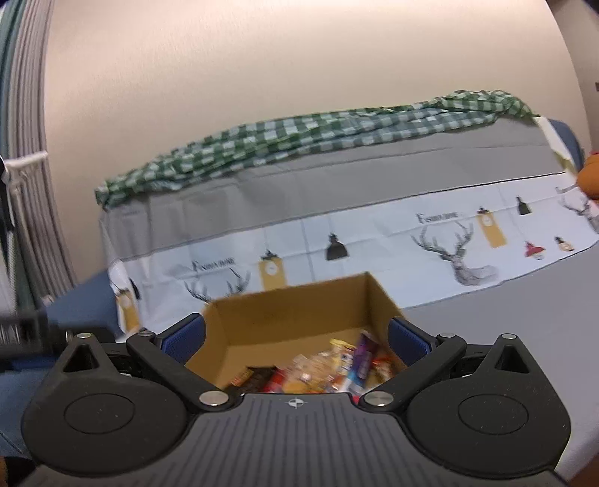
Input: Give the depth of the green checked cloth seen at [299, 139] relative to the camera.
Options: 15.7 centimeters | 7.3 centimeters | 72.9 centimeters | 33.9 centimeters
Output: 72.9 centimeters
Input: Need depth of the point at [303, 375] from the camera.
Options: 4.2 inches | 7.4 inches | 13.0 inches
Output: 13.0 inches
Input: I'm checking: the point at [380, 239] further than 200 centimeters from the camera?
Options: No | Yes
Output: No
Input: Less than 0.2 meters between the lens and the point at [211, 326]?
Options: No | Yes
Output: No
